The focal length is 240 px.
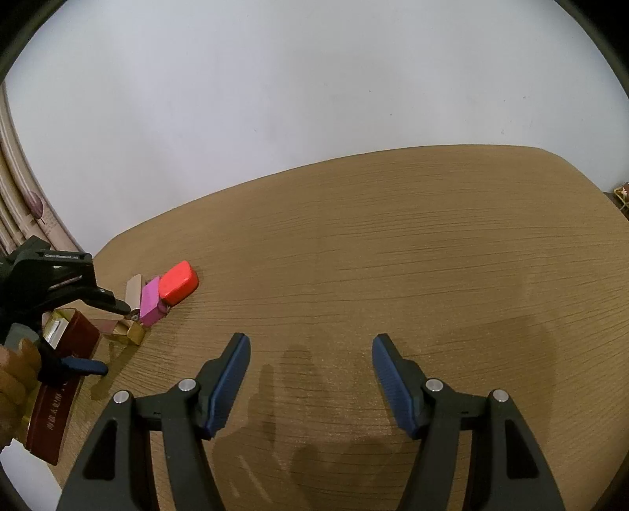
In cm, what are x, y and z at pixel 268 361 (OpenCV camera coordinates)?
(-2.4, 5.5, 13.5)

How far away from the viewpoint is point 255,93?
1.023 feet

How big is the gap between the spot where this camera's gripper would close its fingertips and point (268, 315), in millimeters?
44

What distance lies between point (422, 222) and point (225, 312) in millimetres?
172

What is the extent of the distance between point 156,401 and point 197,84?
45.3 centimetres

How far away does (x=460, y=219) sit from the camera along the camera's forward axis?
169 mm

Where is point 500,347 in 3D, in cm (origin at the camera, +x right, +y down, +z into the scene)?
(10.0, 4.1, 9.3)

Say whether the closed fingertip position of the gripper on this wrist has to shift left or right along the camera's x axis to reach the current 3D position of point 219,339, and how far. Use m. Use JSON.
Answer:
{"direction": "left", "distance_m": 0.064}

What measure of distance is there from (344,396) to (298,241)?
0.140 metres

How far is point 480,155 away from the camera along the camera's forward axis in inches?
9.34

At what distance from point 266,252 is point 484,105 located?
1.370 ft

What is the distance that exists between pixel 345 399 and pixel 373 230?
0.437 feet

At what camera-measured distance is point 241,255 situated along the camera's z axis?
8.90 inches

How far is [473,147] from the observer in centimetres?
26.0

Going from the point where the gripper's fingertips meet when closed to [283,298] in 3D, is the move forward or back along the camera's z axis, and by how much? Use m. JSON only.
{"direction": "forward", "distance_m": 0.040}

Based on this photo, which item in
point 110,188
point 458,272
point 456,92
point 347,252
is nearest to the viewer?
point 458,272

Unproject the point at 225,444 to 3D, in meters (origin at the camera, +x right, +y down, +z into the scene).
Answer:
(-0.045, 0.095, 0.100)

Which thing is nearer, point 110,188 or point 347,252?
point 347,252

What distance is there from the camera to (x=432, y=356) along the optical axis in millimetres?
107

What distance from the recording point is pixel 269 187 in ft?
1.100

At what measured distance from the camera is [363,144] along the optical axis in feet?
1.168

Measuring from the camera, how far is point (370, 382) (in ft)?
0.356

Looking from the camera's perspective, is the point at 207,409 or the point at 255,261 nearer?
the point at 207,409

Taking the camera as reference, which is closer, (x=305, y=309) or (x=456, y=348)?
(x=456, y=348)

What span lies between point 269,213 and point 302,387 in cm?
20.4

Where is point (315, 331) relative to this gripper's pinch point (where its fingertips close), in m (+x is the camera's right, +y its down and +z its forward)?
(0.003, 0.001, 0.012)

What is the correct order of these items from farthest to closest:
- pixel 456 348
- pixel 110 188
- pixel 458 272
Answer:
pixel 110 188 → pixel 458 272 → pixel 456 348
